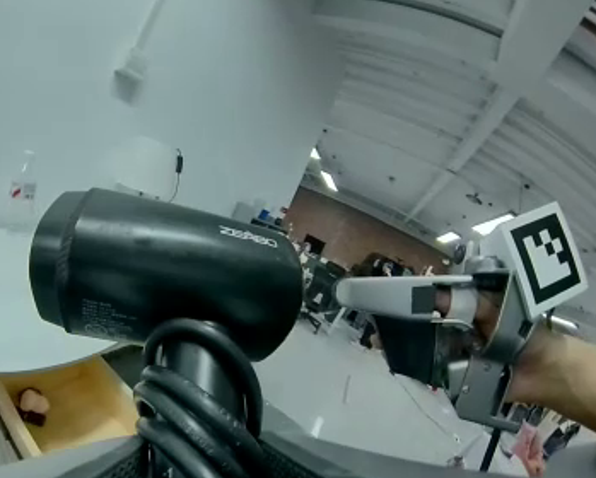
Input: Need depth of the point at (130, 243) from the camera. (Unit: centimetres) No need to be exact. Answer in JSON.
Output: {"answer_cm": 10}
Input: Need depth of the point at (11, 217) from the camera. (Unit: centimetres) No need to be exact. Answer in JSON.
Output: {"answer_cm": 41}
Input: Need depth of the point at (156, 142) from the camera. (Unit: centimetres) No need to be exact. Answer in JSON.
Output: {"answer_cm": 73}
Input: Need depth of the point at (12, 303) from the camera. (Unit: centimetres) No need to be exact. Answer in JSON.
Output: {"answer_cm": 24}
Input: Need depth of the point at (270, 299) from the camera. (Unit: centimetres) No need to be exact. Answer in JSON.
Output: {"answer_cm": 12}
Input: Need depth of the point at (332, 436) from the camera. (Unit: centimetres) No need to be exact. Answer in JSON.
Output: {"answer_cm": 180}
